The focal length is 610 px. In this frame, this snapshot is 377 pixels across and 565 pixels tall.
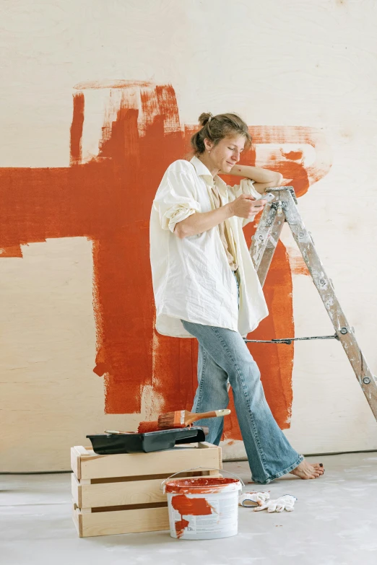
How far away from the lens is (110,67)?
2896 mm

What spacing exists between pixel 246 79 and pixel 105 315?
4.45 feet

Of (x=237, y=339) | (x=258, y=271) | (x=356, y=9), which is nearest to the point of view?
(x=237, y=339)

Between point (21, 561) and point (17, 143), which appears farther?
point (17, 143)

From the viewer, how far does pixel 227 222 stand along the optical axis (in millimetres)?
2400

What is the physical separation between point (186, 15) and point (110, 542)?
2.41 meters

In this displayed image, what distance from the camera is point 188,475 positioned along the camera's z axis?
1.80 m

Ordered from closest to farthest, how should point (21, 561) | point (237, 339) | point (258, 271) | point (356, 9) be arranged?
1. point (21, 561)
2. point (237, 339)
3. point (258, 271)
4. point (356, 9)

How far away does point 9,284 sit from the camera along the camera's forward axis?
2797 millimetres

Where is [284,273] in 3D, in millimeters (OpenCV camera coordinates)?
(475, -43, 2992)

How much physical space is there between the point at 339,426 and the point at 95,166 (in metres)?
1.72

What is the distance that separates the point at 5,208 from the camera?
2812mm

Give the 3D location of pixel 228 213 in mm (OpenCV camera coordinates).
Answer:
(144, -248, 2178)

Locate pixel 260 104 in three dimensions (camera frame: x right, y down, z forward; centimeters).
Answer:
(36, -88, 301)

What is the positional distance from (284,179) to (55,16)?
1343 millimetres

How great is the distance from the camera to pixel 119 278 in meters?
2.86

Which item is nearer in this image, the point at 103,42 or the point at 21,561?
the point at 21,561

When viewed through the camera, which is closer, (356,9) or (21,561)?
(21,561)

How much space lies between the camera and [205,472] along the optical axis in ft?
5.89

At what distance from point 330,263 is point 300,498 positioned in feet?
4.35

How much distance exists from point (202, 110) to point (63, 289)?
110cm

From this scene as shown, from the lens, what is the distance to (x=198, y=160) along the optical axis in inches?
93.5

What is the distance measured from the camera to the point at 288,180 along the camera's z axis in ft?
9.91
